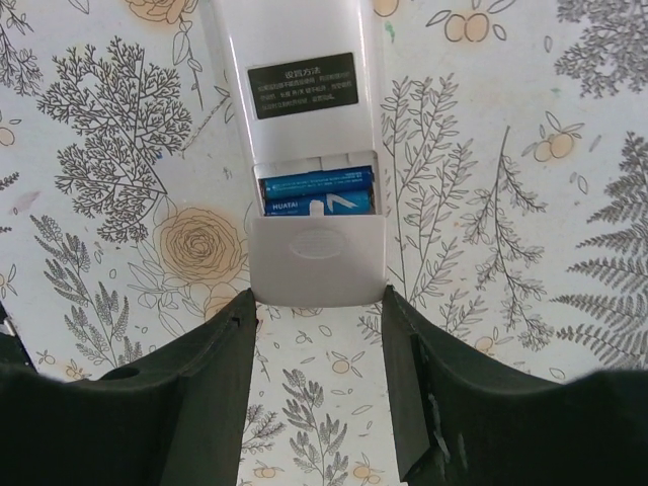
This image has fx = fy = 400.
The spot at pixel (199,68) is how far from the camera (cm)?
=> 15.2 cm.
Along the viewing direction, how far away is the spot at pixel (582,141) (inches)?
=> 6.5 in.
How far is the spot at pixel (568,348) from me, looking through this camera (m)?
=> 0.211 m.
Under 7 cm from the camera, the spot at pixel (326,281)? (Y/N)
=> N.
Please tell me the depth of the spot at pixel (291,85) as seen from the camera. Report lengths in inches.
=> 5.4 in.
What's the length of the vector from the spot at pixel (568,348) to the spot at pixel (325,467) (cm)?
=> 16.1 cm.
